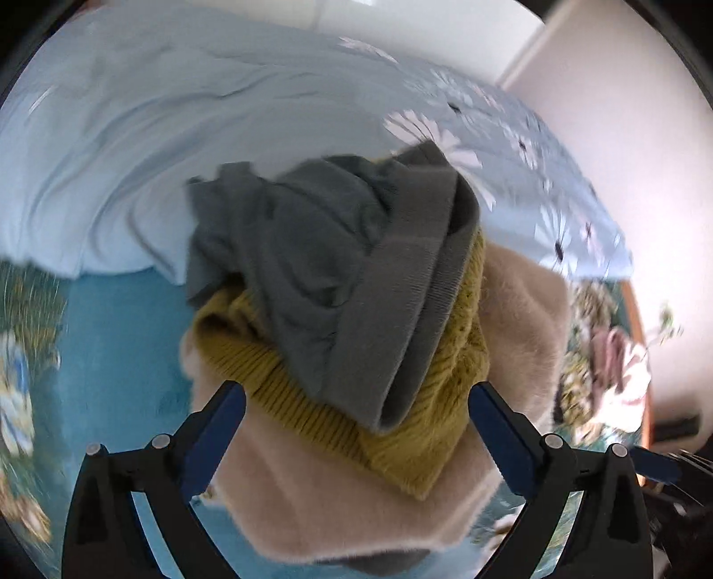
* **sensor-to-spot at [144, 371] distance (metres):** 0.225
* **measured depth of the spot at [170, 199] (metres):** 0.227
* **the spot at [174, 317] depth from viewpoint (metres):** 0.254
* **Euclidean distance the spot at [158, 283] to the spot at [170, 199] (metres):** 0.099
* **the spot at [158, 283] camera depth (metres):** 0.259
